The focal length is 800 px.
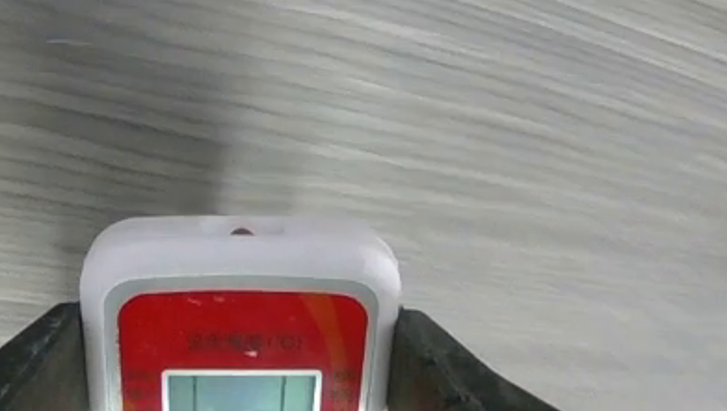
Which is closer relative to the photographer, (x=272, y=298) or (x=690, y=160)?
(x=272, y=298)

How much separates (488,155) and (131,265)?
0.366 ft

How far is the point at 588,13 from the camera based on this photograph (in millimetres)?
202

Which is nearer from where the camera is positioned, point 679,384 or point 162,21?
point 162,21

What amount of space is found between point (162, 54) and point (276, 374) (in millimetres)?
69

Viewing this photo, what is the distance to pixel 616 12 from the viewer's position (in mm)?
206

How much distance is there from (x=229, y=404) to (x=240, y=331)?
15mm

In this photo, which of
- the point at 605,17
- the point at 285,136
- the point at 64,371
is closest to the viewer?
the point at 64,371

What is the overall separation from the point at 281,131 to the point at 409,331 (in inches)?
2.69

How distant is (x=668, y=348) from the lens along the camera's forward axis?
281mm

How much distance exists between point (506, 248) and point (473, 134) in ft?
0.127

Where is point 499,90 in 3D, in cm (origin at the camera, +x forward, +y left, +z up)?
(20.0, -3.2, 2.8)

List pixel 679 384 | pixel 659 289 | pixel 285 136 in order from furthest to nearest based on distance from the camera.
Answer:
pixel 679 384, pixel 659 289, pixel 285 136

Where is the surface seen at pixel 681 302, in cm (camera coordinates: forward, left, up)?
(27.1, -9.9, -3.1)

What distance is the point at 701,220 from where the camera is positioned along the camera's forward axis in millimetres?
257

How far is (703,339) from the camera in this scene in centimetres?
28.7

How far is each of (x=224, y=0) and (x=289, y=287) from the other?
0.065 meters

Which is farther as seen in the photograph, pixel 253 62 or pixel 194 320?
pixel 253 62

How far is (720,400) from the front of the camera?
309 mm

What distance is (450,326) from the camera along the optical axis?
0.230 metres

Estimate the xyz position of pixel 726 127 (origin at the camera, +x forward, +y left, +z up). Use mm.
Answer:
(242, -100, 22)

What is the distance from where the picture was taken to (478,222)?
217 mm

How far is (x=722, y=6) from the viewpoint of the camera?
0.220 m
